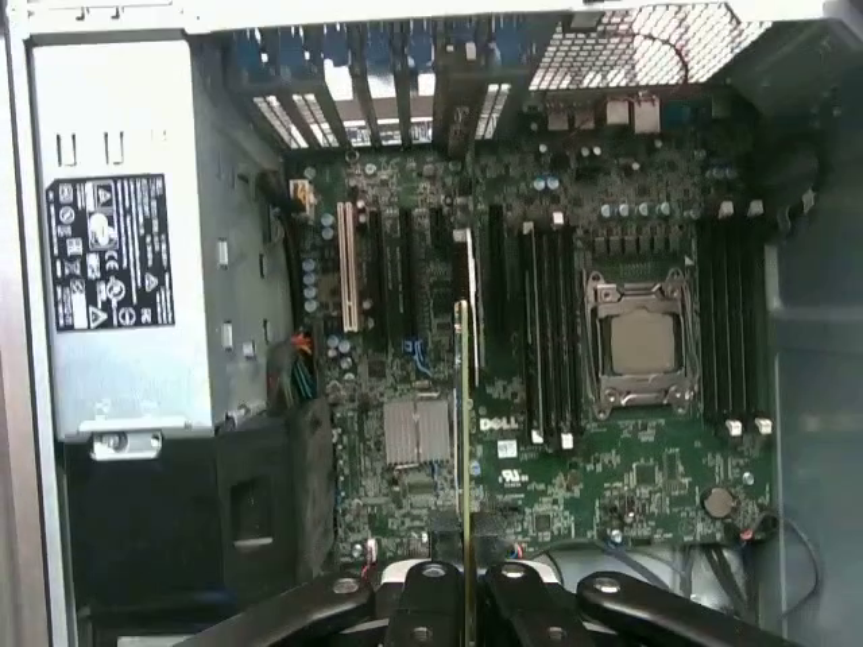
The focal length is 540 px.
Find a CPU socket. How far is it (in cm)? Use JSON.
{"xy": [642, 347], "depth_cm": 36.5}
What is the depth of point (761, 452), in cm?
37.3
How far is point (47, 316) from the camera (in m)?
0.222
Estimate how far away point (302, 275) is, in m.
0.365
